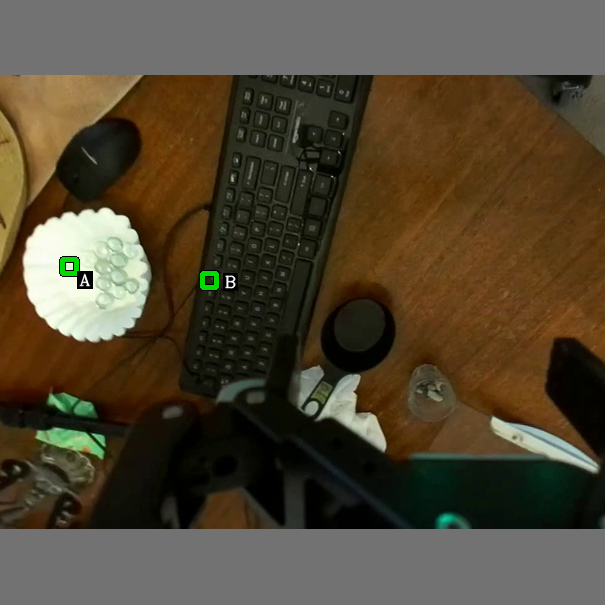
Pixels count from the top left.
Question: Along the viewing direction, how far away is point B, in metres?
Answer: approximately 0.535 m

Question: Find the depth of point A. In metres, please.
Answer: approximately 0.569 m

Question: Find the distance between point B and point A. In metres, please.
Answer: approximately 0.173 m

